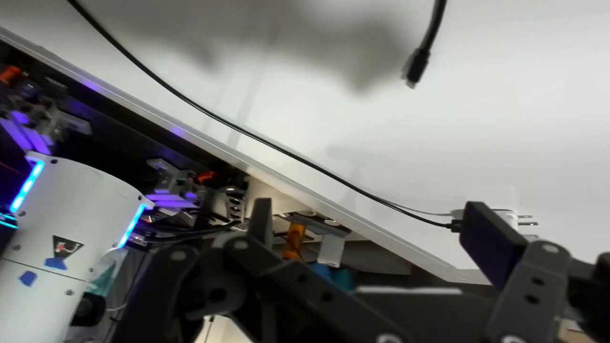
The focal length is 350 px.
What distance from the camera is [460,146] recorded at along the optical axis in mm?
279

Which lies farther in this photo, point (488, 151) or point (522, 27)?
point (488, 151)

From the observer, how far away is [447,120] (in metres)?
0.26

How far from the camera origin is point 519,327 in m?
0.07

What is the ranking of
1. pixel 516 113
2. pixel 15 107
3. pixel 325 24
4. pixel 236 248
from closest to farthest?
pixel 236 248, pixel 325 24, pixel 516 113, pixel 15 107

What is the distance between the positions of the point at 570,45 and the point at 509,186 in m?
0.16

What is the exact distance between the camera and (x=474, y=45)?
0.19 m

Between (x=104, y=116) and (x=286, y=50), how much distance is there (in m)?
0.30

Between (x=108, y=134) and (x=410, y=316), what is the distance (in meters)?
0.49

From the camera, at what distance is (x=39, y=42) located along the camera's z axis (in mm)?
286

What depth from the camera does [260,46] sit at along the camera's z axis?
0.766 feet

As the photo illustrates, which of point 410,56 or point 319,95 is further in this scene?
point 319,95

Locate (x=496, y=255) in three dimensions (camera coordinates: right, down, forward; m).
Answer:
(0.072, 0.031, 0.132)

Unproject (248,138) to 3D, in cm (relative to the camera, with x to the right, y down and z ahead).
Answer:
(-5.8, -3.5, 35.1)

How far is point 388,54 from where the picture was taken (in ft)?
0.70

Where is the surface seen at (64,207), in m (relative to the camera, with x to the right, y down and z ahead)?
(-0.304, 0.044, 0.440)

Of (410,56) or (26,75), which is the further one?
(26,75)

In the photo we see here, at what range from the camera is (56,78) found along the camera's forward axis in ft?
1.18

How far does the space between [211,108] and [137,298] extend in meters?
0.25

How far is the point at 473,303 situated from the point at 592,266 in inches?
2.13

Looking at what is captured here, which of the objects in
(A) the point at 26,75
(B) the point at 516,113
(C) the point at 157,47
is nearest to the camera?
(B) the point at 516,113

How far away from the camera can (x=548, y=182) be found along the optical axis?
294mm

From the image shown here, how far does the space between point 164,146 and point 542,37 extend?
42.7 centimetres
